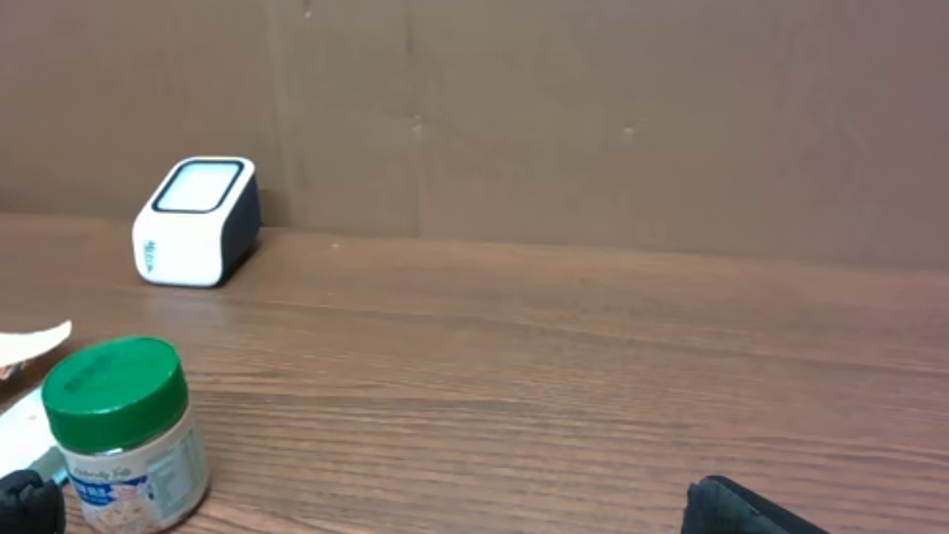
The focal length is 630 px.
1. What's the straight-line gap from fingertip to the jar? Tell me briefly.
Straight-line range from the fingertips to the jar: 22.9 centimetres.
